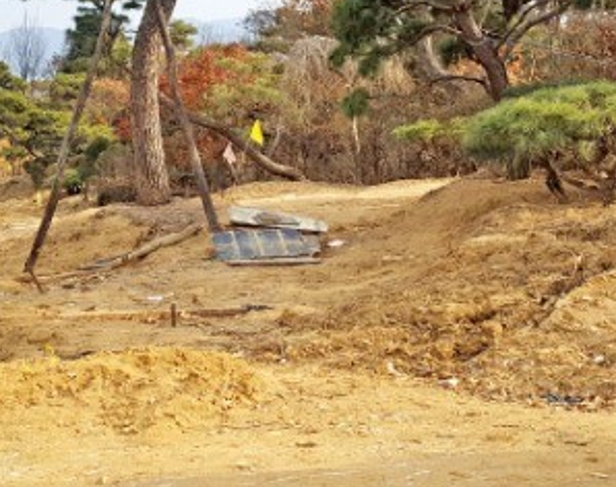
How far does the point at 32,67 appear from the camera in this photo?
3939cm

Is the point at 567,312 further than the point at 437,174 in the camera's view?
No

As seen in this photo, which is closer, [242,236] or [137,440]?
[137,440]

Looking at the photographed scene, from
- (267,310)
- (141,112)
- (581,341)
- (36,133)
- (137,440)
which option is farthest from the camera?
(36,133)

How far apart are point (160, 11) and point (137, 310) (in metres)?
3.76

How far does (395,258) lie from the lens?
31.1ft

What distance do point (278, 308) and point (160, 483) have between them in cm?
380

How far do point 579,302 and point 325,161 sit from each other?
12863 mm

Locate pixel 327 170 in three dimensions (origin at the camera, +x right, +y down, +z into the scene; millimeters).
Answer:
(346, -1322, 18720)

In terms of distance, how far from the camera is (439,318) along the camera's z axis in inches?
256

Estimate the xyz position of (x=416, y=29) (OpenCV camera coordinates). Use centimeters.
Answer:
(130, -257, 1251)

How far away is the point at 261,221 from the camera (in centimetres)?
1109

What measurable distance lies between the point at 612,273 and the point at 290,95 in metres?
13.2

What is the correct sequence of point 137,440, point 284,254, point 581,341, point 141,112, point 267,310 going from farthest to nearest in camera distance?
point 141,112 → point 284,254 → point 267,310 → point 581,341 → point 137,440

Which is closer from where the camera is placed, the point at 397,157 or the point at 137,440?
the point at 137,440

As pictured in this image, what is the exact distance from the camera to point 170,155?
20.0m

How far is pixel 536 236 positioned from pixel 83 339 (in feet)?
11.9

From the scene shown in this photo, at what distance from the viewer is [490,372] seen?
5446mm

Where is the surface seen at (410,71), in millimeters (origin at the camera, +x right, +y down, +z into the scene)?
(1839, -3120, 18847)

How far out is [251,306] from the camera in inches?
313

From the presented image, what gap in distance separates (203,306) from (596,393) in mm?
3843

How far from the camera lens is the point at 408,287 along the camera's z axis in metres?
7.90

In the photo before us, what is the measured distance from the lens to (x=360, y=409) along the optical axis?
4.99 meters
